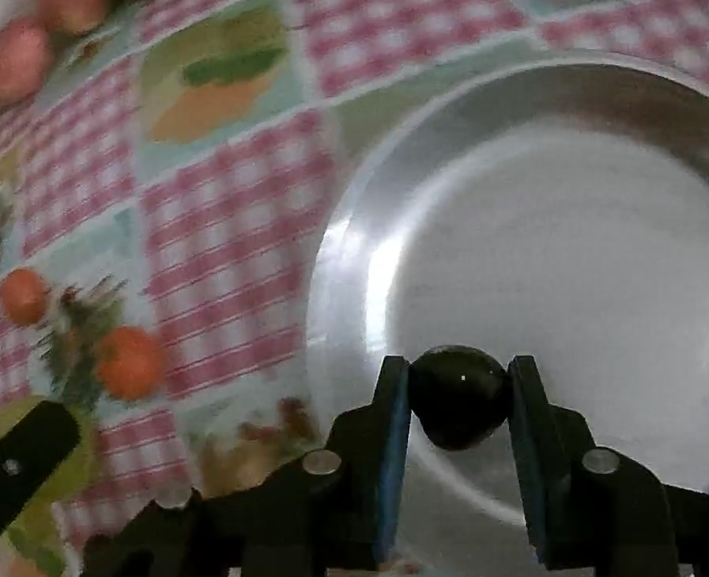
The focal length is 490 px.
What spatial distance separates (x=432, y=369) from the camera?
0.117 meters

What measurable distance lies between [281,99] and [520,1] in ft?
0.477

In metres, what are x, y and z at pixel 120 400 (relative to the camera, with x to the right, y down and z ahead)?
(-0.132, 0.063, 0.244)

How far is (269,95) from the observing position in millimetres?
255

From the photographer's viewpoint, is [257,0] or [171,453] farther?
[257,0]

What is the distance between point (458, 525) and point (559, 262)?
0.388 ft

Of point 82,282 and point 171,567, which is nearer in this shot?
point 171,567

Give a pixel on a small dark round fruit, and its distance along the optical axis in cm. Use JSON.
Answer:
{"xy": [460, 411], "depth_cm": 11.4}

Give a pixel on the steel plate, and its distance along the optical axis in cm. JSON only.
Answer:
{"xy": [614, 257], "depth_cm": 18.8}

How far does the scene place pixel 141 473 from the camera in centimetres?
23.2

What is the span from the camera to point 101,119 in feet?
0.961

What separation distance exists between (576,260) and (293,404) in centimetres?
14.1

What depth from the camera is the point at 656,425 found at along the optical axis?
0.554ft

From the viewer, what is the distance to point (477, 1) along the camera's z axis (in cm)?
23.3

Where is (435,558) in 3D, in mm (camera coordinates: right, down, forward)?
(25, 98, 154)

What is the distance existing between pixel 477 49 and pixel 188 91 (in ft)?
0.577

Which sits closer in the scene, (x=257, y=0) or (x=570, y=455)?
(x=570, y=455)

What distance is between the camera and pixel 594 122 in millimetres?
193

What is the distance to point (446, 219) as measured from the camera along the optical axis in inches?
8.28
